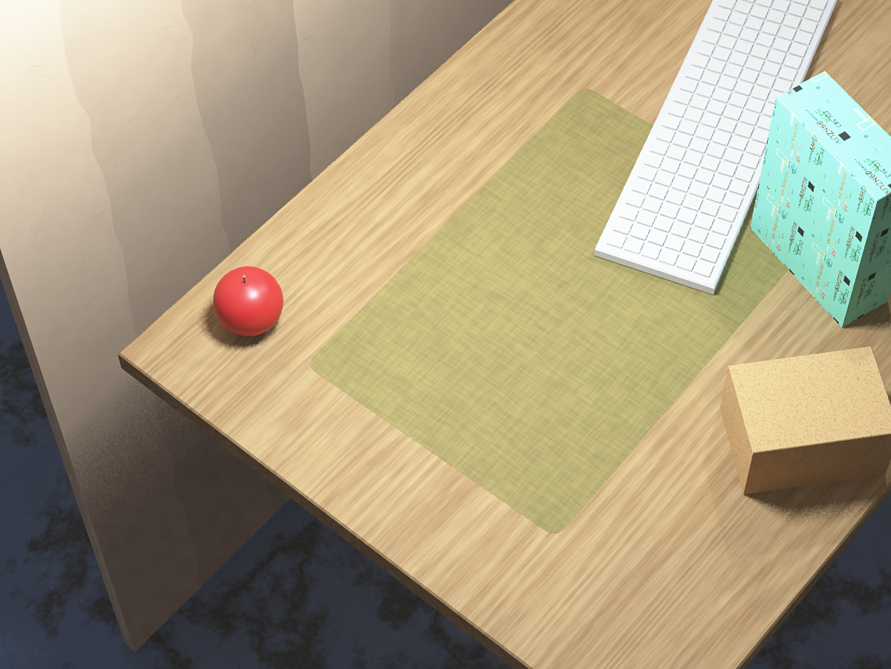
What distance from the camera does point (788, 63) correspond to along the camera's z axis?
2.16m

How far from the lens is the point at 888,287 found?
6.478ft

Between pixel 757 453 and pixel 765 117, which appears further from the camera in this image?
pixel 765 117

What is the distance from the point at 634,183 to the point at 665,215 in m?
0.05

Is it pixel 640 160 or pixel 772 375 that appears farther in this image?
pixel 640 160

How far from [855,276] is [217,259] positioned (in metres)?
0.80

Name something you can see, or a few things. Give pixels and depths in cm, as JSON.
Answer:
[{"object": "keyboard", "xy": [712, 140], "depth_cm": 210.4}]

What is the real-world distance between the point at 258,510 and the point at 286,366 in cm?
90.0

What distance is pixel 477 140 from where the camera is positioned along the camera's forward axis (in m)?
2.13

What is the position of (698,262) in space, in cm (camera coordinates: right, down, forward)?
(25.9, -7.3, 201.0)

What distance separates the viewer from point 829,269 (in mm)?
1948

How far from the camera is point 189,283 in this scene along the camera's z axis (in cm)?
231.5

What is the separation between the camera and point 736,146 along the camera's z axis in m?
2.10

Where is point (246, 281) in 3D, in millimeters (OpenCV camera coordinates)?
(-197, -53, 1944)

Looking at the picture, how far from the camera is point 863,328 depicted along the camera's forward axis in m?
1.98

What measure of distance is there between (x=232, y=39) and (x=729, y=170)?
54.8cm

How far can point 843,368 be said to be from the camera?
186.3cm
